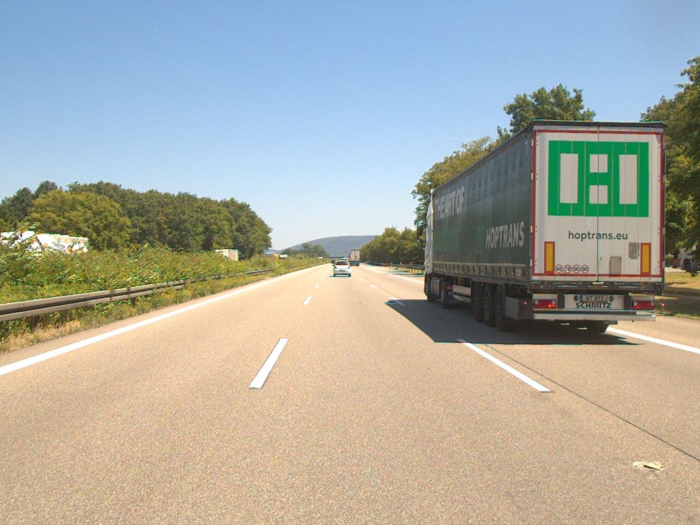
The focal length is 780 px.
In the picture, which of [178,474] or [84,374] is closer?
[178,474]

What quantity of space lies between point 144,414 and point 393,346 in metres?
7.03

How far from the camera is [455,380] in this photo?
33.1 ft

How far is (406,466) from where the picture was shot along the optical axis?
5875mm

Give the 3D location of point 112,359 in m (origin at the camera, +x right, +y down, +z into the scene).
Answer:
(-3.71, 1.44, 12.17)

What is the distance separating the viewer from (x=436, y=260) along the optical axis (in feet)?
89.0

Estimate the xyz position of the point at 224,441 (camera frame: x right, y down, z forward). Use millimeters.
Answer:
(-1072, 1454, 6627)

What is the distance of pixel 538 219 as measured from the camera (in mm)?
13934

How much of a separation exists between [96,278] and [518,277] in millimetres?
12052

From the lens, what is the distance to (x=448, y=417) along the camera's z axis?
7.68 meters

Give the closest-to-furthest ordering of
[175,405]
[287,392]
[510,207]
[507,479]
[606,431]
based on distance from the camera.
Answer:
[507,479] < [606,431] < [175,405] < [287,392] < [510,207]

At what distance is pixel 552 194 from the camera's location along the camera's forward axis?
13.0m

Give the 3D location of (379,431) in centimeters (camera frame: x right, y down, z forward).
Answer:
(27, 146, 705)

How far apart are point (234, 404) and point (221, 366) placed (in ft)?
9.78

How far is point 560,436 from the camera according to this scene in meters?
6.85

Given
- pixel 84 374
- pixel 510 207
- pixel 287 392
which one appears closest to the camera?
pixel 287 392

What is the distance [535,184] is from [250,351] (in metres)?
5.85

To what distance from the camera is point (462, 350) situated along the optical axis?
13.5m

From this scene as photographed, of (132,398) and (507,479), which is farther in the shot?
(132,398)

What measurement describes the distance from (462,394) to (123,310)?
44.7 feet

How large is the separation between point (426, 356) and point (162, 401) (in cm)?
523

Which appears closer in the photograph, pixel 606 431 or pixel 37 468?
pixel 37 468

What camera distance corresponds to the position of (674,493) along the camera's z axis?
16.8 ft
